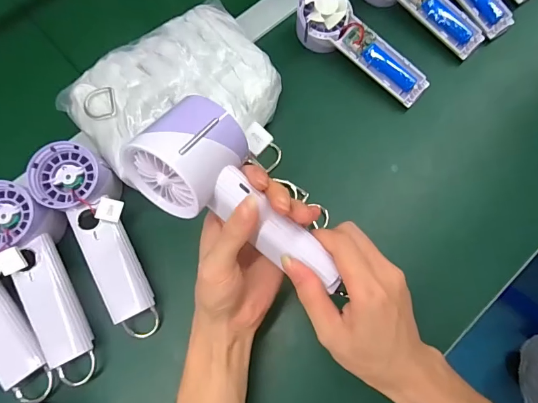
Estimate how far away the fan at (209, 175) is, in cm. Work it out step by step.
Edges: (155, 120), (330, 293)
Real span ≈ 17.3 cm
Apparent span = √((330 - 155)² + (293 - 120)²) = 246 px
Focal length ≈ 390 px
Depth = focal length × real span / apparent span = 390 × 17.3 / 246 = 27.4 cm
